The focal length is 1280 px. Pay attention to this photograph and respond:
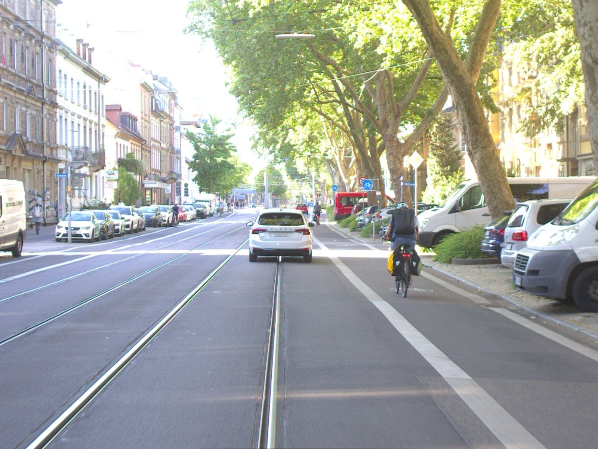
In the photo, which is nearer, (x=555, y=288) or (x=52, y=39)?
(x=555, y=288)

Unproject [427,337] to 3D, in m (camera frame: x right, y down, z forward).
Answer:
(1.51, 1.32, 15.11)

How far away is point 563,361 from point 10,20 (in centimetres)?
6017

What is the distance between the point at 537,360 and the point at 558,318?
544 centimetres

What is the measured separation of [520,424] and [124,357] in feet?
16.5

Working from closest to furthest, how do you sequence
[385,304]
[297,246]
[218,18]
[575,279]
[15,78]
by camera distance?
[575,279]
[385,304]
[297,246]
[218,18]
[15,78]

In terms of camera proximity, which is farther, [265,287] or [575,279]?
[265,287]

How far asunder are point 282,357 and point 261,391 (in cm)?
266

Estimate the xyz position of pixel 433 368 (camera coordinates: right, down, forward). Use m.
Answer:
(1.28, 1.35, 12.16)

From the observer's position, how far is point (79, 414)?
9578 millimetres

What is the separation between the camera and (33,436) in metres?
8.49

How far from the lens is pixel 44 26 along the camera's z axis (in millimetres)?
78218

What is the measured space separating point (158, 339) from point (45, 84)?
66.4m

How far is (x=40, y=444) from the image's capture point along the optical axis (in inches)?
325

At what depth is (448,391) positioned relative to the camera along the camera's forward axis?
34.9 ft

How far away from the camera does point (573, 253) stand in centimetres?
1829

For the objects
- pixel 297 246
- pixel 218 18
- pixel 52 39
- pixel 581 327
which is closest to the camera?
pixel 581 327

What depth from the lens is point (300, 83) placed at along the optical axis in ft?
233

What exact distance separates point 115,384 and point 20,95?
205 feet

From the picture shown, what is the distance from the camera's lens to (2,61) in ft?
220

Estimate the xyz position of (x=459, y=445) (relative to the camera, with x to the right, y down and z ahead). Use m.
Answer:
(1.03, 1.40, 8.22)

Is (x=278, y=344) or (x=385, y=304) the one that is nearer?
(x=278, y=344)

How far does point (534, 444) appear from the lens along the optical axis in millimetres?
8388
